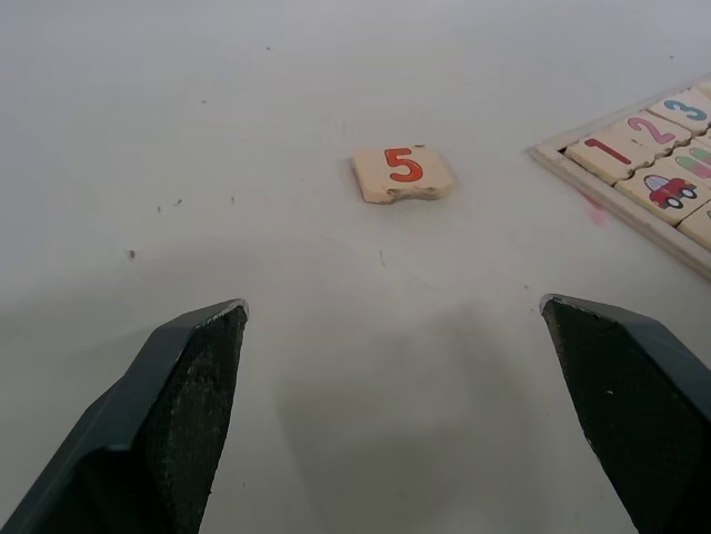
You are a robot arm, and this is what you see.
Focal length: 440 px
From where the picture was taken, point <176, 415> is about 6.5 centimeters away.
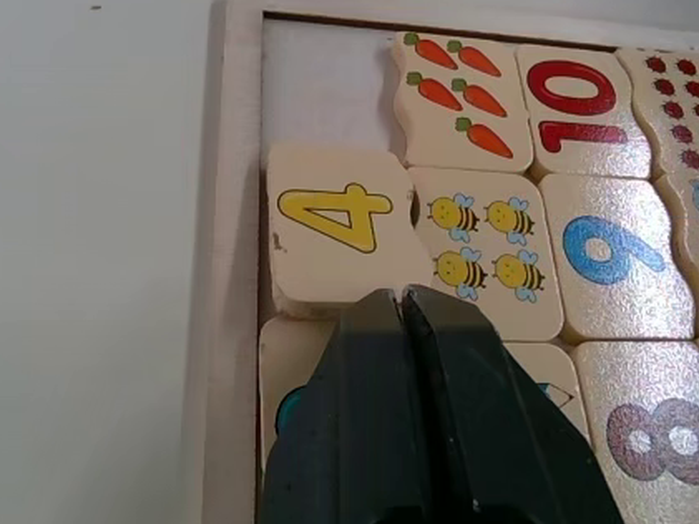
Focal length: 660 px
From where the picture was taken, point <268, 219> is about 11.6 centimeters away.
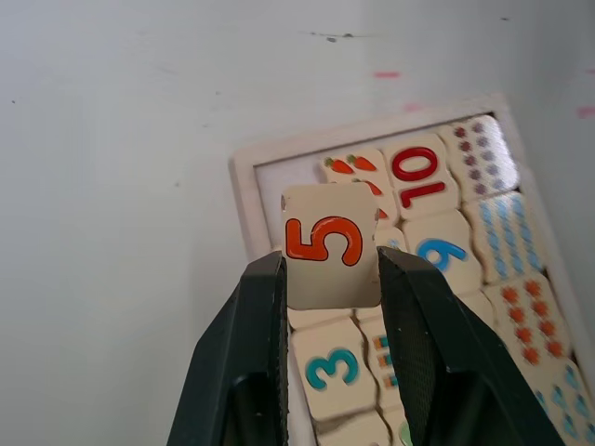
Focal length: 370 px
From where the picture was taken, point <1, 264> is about 16.2 centimeters away.
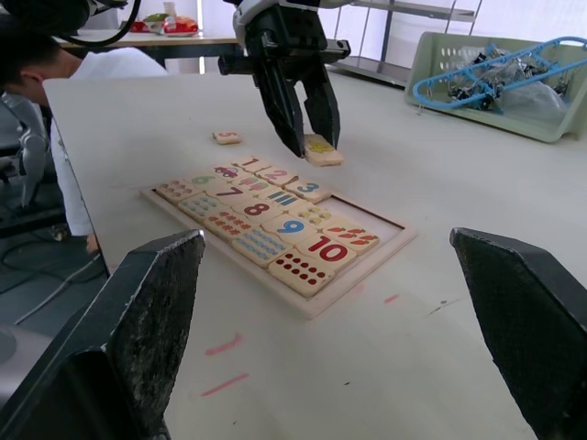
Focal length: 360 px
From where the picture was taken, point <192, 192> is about 30.7 centimeters away.
